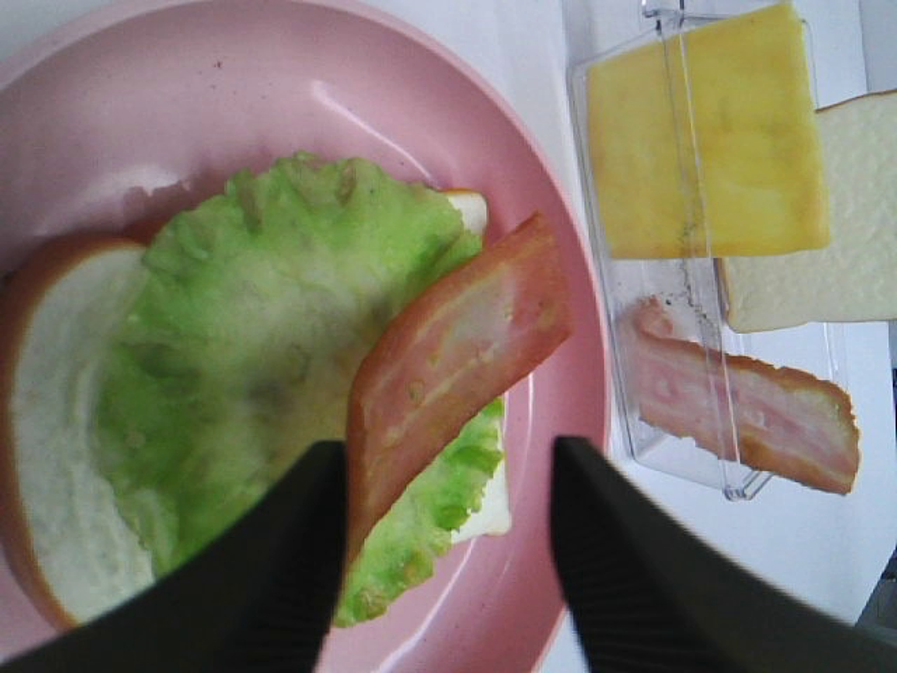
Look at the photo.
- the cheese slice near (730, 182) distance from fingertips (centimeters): 17.5
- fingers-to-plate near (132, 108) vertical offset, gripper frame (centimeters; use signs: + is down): -5.9
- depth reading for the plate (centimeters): 15.3
